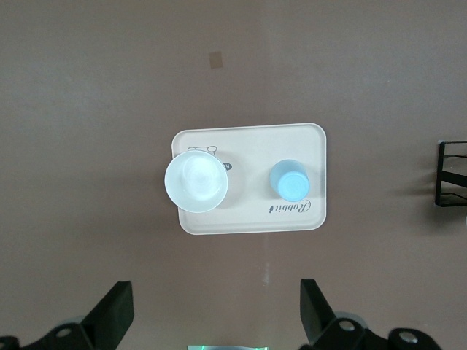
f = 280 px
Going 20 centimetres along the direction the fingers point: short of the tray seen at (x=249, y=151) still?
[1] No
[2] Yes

2

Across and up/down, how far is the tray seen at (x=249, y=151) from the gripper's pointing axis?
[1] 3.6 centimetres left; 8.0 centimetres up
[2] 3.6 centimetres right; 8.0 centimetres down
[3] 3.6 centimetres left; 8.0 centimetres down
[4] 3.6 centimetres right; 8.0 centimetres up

4

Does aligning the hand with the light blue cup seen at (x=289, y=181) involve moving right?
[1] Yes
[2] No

1

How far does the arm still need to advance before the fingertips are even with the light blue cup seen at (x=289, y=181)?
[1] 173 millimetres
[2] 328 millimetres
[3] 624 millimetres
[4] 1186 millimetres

2

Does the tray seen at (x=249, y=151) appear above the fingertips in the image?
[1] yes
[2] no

1

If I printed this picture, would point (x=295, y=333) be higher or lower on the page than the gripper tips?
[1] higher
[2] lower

2

